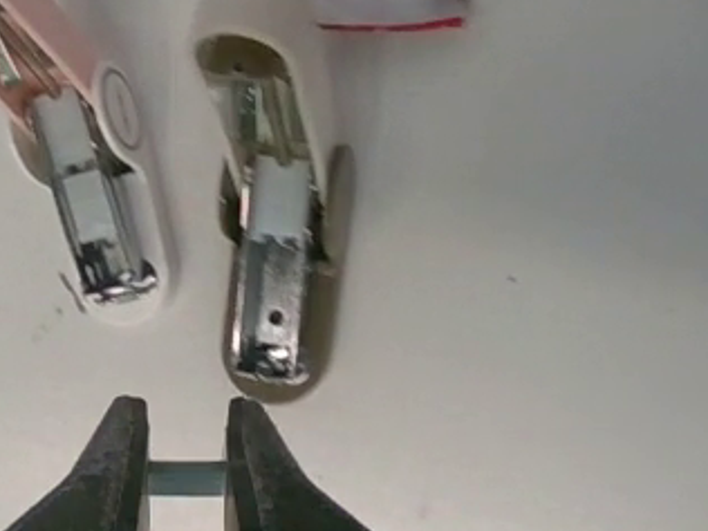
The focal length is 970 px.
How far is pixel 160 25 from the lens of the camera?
24.6 cm

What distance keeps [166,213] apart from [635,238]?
0.374 feet

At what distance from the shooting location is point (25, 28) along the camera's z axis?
0.661 feet

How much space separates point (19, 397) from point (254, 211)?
95 millimetres

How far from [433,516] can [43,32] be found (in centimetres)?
14.9

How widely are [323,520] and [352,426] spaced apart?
0.15 m

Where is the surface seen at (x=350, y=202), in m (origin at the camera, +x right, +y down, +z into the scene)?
(-0.002, -0.015, 0.239)

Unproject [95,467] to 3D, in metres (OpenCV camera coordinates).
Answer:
(-0.030, 0.023, 0.107)

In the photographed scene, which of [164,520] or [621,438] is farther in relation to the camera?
[164,520]

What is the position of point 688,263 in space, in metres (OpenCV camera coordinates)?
(0.074, 0.000, 0.231)

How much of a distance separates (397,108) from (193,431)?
0.10 m

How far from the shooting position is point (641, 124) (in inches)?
9.03

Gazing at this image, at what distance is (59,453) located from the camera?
0.26 meters

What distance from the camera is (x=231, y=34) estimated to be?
0.17m

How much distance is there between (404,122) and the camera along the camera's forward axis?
0.781ft

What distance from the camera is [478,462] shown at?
0.24 metres

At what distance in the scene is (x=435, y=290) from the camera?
9.46 inches

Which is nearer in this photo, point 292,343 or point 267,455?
point 267,455

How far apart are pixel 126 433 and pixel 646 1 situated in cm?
16.2

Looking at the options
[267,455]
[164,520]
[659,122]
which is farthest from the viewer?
[164,520]

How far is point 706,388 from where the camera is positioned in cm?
23.2

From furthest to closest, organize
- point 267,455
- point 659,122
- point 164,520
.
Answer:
point 164,520
point 659,122
point 267,455

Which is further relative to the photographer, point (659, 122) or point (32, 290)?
point (32, 290)
